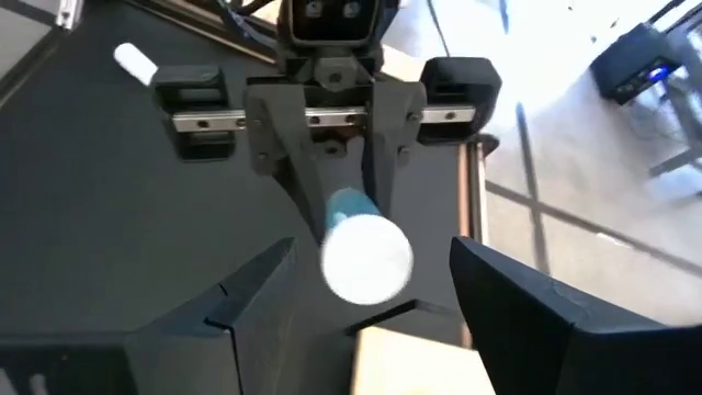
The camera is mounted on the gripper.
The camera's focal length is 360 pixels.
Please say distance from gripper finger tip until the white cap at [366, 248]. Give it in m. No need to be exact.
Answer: Something like 0.01 meters.
